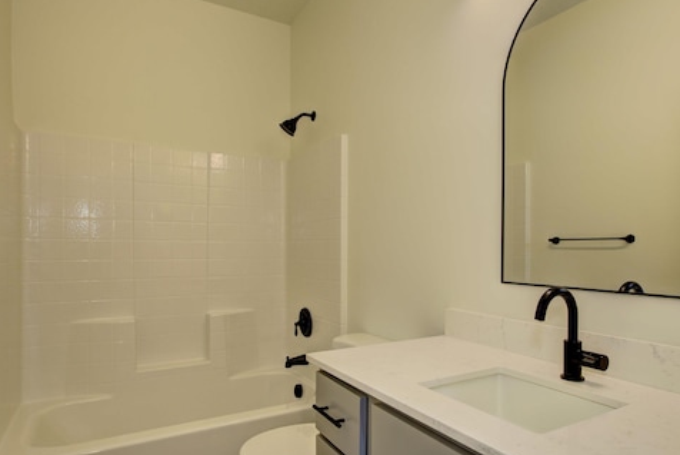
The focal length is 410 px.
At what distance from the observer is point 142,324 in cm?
248

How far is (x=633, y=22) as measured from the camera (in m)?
1.05

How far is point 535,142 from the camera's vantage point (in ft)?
4.14

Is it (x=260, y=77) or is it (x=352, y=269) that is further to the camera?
(x=260, y=77)

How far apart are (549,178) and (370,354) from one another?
29.8 inches

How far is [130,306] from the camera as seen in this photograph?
2464 millimetres

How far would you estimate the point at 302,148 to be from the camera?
9.22ft

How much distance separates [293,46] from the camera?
3009mm

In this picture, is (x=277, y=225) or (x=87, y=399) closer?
(x=87, y=399)

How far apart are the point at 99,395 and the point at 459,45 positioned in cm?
254

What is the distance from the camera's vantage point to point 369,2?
6.89ft

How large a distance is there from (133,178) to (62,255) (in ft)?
1.92

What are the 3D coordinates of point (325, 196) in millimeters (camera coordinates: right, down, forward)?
(-86, -175, 2403)

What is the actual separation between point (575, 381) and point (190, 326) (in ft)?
7.46

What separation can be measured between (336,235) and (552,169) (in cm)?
125

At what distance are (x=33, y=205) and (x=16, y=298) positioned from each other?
1.67 feet

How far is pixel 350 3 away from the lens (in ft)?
7.45

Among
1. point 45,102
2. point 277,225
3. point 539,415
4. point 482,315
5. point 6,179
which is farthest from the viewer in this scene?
point 277,225

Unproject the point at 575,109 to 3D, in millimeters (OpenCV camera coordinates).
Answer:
(679, -338, 1177)

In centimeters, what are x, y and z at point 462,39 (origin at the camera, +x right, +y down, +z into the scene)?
(45, -68, 152)

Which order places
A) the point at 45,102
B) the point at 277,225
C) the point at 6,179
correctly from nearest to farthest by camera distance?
the point at 6,179
the point at 45,102
the point at 277,225

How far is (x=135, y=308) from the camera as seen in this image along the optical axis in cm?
247

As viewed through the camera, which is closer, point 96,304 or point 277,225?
point 96,304
